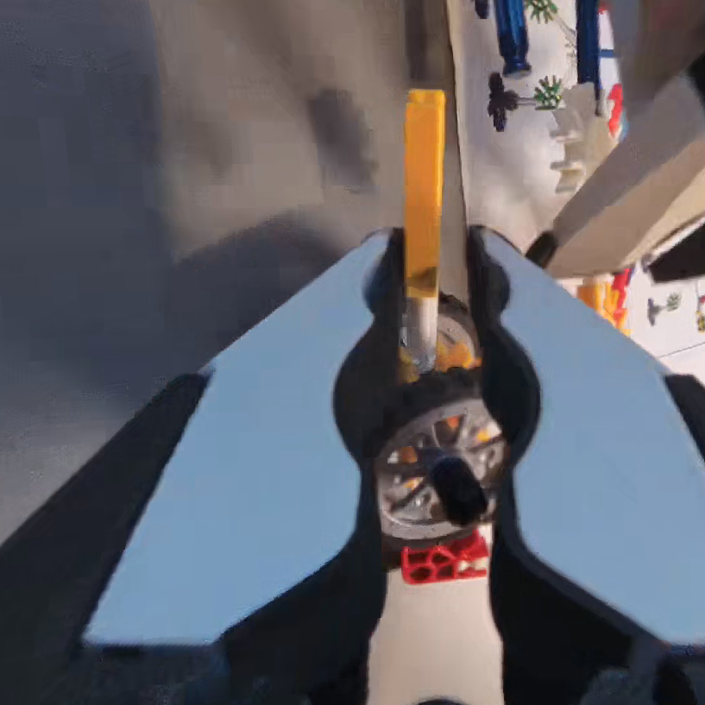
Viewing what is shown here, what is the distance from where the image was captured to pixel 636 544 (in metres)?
0.07

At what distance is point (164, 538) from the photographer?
0.254 feet

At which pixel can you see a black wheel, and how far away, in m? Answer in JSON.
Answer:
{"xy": [439, 454], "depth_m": 0.141}

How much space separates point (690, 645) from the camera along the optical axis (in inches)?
2.41

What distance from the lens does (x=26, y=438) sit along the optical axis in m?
0.15

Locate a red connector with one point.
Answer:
[443, 557]

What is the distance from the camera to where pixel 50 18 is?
0.14 metres

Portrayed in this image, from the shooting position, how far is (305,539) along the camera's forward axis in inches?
2.95

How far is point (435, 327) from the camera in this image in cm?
14.3

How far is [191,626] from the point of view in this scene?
0.226 feet

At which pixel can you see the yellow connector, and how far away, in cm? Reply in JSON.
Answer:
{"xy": [423, 185], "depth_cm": 11.9}
